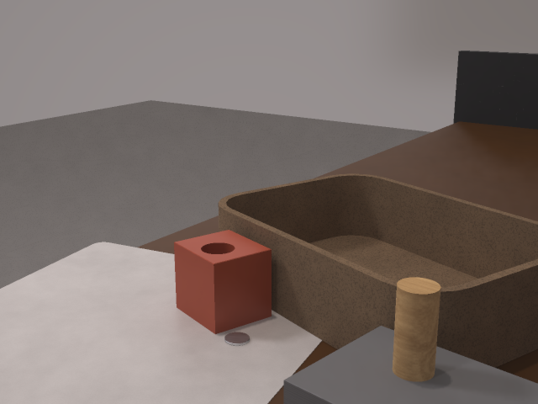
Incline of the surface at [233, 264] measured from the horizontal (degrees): 89
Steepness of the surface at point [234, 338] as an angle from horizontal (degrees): 1
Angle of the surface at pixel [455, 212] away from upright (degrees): 0
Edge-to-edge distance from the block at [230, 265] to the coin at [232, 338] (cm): 0.8
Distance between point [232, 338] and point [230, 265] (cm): 5.6
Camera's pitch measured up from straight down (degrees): 74
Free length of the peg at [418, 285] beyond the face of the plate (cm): 5.4
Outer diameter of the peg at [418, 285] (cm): 2.4
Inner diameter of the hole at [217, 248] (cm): 2.7
